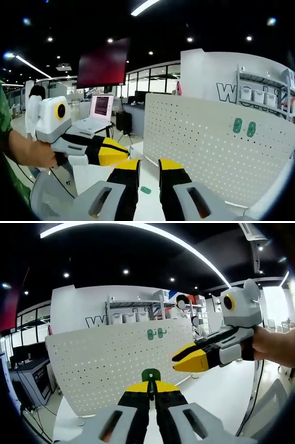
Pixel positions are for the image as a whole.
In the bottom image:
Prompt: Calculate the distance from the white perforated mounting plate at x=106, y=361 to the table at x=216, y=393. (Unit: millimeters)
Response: 516 millimeters

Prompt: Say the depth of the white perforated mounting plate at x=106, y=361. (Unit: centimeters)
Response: 31.4 centimeters

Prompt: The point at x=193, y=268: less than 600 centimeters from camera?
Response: yes

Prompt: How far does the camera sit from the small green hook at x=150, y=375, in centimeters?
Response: 11.4 centimeters

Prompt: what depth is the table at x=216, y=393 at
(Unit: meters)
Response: 0.326 meters

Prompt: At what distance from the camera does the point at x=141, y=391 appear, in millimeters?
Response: 80 millimeters

